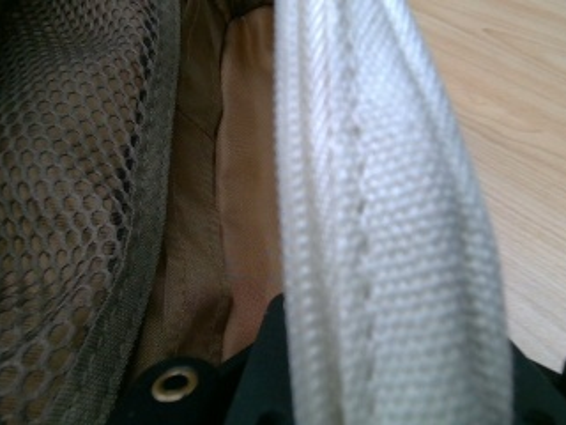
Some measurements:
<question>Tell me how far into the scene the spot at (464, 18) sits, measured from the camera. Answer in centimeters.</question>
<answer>27.9 cm</answer>
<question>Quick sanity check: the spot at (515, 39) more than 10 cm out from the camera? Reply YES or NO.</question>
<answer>YES</answer>
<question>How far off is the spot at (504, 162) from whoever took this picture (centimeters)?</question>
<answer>20.8 cm</answer>
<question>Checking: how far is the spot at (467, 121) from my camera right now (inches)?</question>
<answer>9.0 in</answer>
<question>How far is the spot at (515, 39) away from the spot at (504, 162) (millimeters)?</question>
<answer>110 mm</answer>
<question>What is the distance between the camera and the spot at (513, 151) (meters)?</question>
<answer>0.210 m</answer>
